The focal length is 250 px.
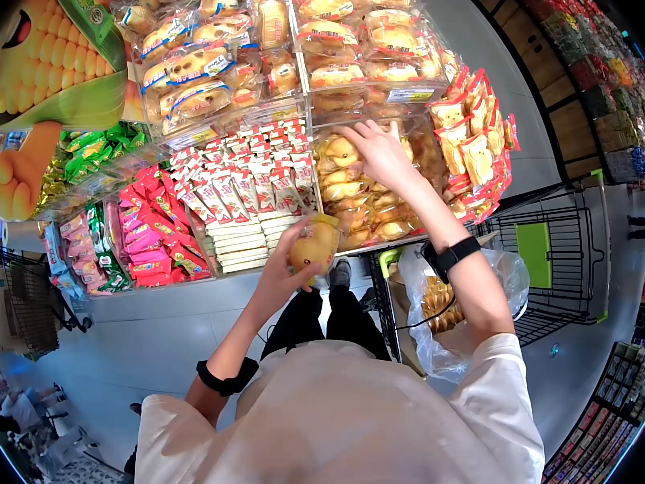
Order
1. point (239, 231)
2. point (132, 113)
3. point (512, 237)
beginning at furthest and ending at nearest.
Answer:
point (512, 237), point (239, 231), point (132, 113)

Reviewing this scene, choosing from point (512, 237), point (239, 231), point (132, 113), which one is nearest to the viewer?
point (132, 113)

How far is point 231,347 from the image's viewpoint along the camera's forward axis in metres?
0.307

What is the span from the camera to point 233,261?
0.491m

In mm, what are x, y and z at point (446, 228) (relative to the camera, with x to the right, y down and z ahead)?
(159, -17, 291)

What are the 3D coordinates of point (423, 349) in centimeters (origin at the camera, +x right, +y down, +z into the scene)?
(24.8, 26.0, 53.1)

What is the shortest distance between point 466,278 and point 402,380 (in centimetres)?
14.9

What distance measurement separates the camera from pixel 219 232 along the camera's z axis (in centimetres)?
46.2

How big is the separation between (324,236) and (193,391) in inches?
12.20

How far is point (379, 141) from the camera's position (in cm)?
32.6

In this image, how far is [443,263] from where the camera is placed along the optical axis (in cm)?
29.3

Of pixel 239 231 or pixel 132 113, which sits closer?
pixel 132 113

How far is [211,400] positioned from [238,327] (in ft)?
0.437

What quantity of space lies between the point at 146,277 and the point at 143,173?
0.786 feet

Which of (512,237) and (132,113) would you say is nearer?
(132,113)

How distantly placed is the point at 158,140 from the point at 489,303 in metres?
0.505

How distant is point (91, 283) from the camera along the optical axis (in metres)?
0.443

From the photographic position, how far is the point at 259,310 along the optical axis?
0.315 metres

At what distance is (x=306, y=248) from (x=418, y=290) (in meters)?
0.319

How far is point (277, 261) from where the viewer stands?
32.6 centimetres

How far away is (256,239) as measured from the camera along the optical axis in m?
0.482

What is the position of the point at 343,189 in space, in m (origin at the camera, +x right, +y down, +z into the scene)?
(0.041, -0.100, 0.465)
